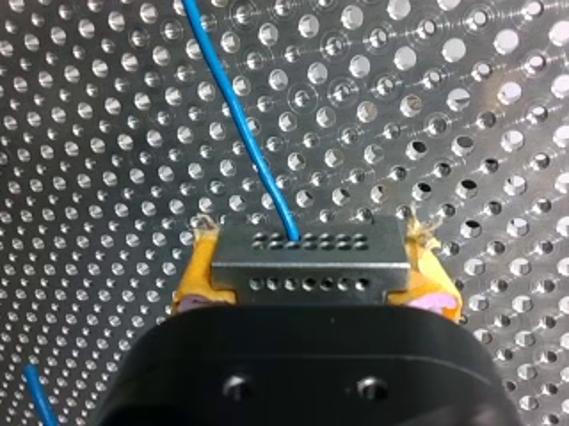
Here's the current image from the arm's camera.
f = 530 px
which of the point at x=264, y=66 and the grey connector at x=312, y=267 does the camera see from farther away
the point at x=264, y=66
which of the point at x=280, y=48 and the point at x=322, y=398 does the camera see from farther away
the point at x=280, y=48
which of the point at x=546, y=368 and the point at x=132, y=407 does the camera see from farther away
the point at x=546, y=368
How far away does the point at x=404, y=187 sit from the point where this was shot?
24.7 cm
